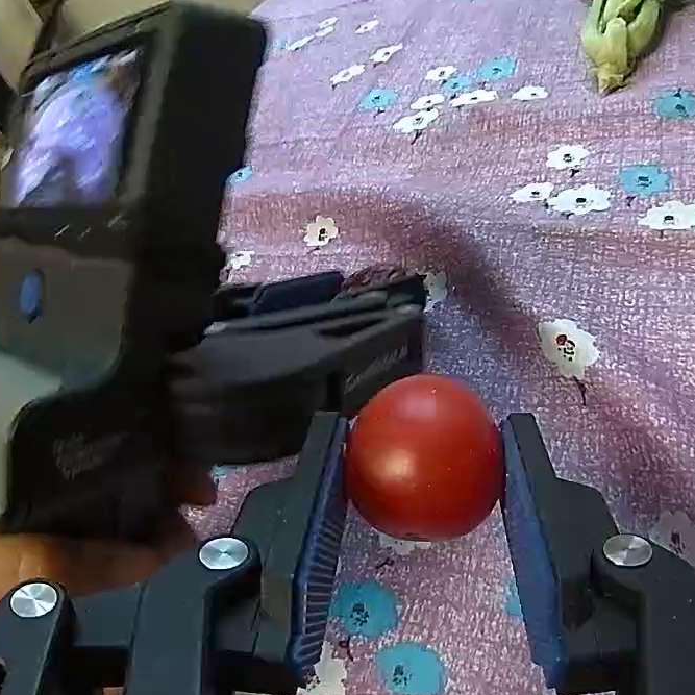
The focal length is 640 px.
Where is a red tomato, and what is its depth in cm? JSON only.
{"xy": [421, 455], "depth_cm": 10.6}
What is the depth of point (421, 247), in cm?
27.6
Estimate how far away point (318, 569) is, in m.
0.081
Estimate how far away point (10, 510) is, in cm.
8.6
